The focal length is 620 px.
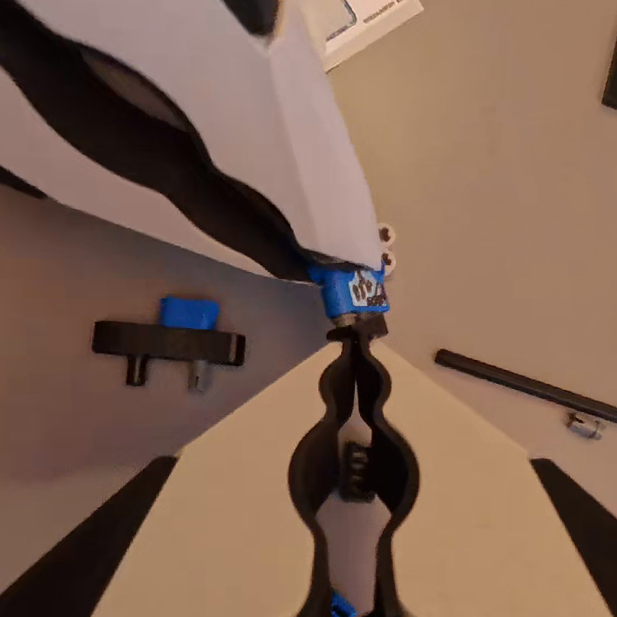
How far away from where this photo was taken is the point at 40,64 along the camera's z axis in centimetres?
11.4

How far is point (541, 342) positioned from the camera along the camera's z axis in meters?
0.177

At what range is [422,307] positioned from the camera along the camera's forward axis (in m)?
0.178

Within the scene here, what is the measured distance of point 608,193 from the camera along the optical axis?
19.0 cm

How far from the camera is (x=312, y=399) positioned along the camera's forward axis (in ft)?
0.349

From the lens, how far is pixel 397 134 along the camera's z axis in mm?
190

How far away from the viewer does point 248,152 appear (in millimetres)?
113

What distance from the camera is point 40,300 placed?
173 mm

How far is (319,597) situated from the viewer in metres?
0.070
